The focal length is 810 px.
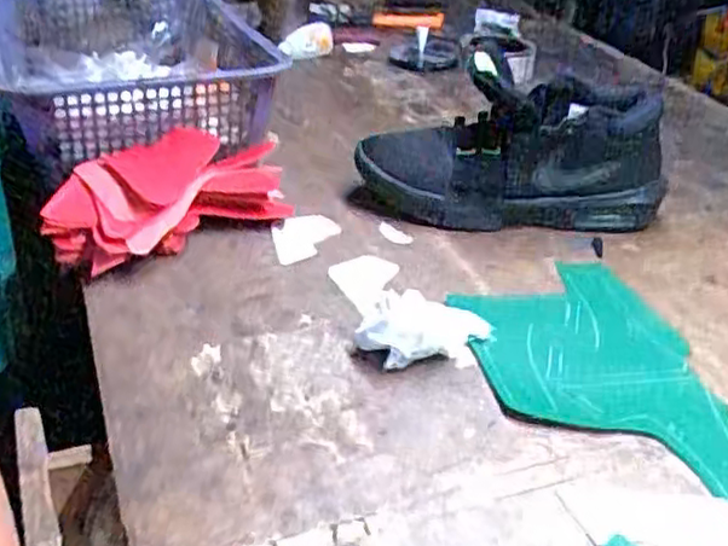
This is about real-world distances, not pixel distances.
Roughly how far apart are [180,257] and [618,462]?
0.38m

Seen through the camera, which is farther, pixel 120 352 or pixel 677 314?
pixel 677 314

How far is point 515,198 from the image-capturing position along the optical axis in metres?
0.76

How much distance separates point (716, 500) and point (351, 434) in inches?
8.72

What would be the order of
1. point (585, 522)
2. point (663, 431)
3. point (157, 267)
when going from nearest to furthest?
point (585, 522) < point (663, 431) < point (157, 267)

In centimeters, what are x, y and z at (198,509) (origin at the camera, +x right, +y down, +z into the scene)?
(-9.2, 13.2, 45.2)

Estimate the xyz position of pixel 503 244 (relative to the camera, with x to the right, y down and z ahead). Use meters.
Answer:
(0.128, -0.026, 0.739)

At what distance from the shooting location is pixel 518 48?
3.636 ft

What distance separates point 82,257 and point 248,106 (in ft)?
0.77

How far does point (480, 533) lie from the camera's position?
45.2cm

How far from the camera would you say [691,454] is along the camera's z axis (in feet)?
1.69

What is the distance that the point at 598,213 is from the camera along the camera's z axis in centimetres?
75.8

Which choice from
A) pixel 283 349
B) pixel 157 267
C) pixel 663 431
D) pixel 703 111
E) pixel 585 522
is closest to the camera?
pixel 585 522

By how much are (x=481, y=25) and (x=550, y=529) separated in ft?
3.52

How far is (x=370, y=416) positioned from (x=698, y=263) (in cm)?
35.8

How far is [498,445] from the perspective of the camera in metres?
0.51

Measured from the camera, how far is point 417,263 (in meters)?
0.69

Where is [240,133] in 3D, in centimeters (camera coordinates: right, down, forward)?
(-12.3, -13.8, 79.9)

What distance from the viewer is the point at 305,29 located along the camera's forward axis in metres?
1.13

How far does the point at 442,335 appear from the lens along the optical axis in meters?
0.58

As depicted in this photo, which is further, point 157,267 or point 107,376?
point 157,267

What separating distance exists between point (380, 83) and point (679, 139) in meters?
0.41
